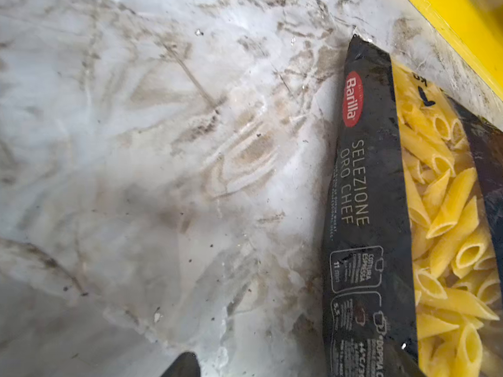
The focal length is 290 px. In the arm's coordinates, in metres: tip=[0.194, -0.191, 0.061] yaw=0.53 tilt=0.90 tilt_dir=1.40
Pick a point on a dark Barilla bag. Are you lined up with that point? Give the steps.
Dark Barilla bag: pixel (459, 244)
Going straight down, the gripper lands at: (217, 338)
Error right in the picture ~ 0.093 m
Error up in the picture ~ 0.040 m
Picture right, in the arm's axes = (cos(yaw), sin(yaw)) = (cos(0.53), sin(0.53)) = (0.863, 0.506)
Picture up, in the arm's axes = (-sin(yaw), cos(yaw)) = (-0.506, 0.863)
Move = error right * picture right + error up * picture up = 0.093 * (0.863, 0.506) + 0.040 * (-0.506, 0.863) = (0.060, 0.082) m
Target = tip + move = (0.194, -0.191) + (0.060, 0.082) = (0.254, -0.109) m
Distance to move = sqrt(0.060**2 + 0.082**2) = 0.102 m
Lined up (within 0.02 m)? 0.102 >= 0.02, so no
